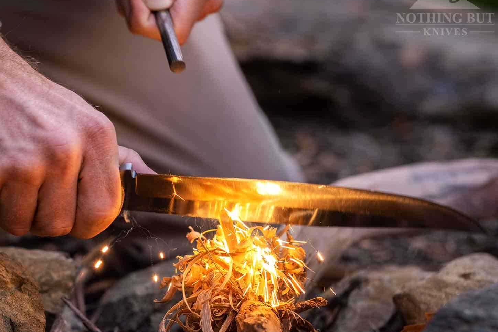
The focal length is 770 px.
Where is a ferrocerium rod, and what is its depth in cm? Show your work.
Pixel: (169, 41)
Edge pixels: (161, 10), (179, 71)
Apparent size = sqrt((179 - 161)^2 + (71 - 10)^2) = 64 px
Actual size ≈ 4.0 cm
Depth = focal length * actual size / apparent size = 770 * 4.0 / 64 = 48.1 cm
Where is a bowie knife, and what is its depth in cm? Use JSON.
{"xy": [214, 193], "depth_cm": 43.4}
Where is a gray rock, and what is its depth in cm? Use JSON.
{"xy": [36, 265], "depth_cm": 49.1}
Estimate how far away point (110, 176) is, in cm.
40.7
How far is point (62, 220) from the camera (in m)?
0.412
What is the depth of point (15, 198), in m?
0.400
